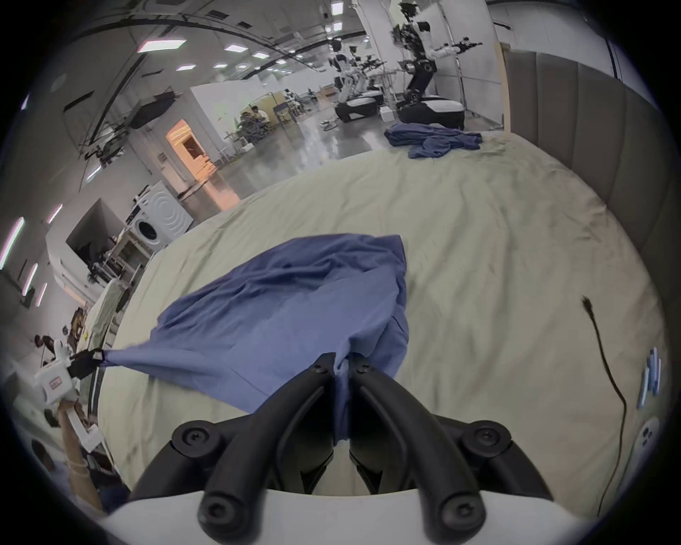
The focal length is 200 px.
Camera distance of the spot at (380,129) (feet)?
7.2 feet
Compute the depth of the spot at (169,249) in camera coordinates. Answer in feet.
2.7 feet
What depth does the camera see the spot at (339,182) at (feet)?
1.7 feet
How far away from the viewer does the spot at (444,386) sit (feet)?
0.6 feet
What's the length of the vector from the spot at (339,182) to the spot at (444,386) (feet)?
1.7 feet
